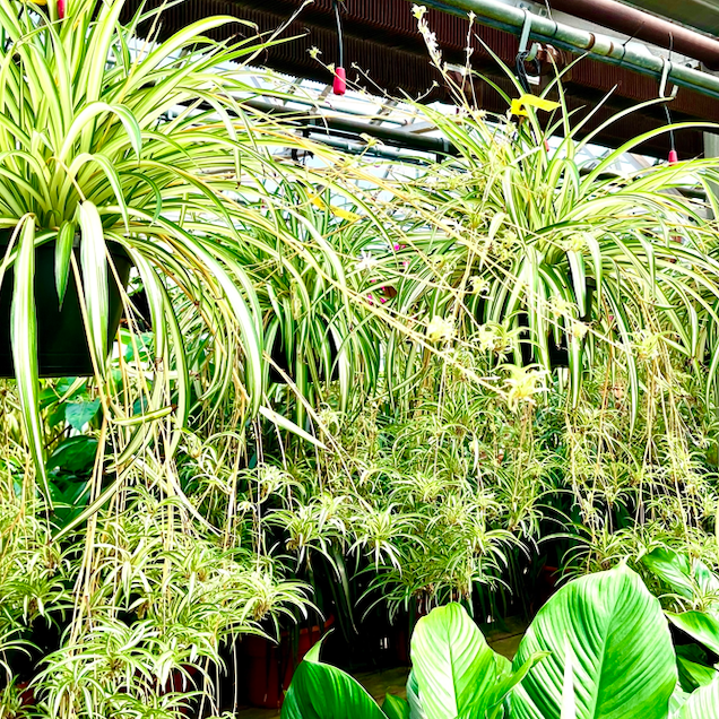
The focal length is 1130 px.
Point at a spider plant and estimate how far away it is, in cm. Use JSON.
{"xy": [554, 242], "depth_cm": 189.8}
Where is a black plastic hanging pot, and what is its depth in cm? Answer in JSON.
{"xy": [51, 312], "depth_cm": 139.9}
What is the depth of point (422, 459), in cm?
204.8
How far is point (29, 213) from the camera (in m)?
1.42
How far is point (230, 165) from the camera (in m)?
1.57
